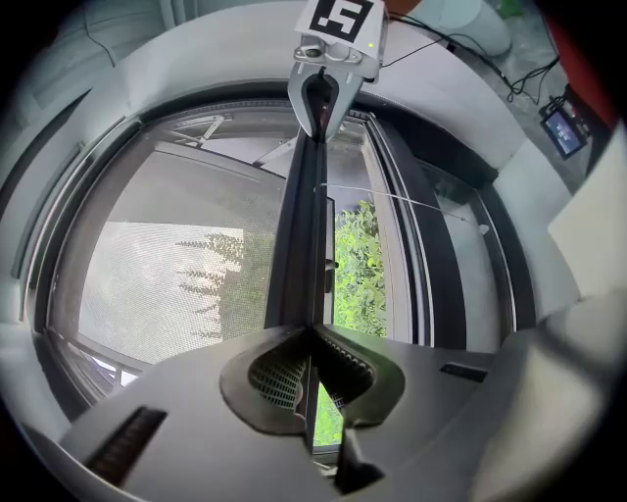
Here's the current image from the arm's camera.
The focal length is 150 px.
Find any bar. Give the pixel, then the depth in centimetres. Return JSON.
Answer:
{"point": [299, 235], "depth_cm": 13}
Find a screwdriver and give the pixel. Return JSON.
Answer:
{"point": null}
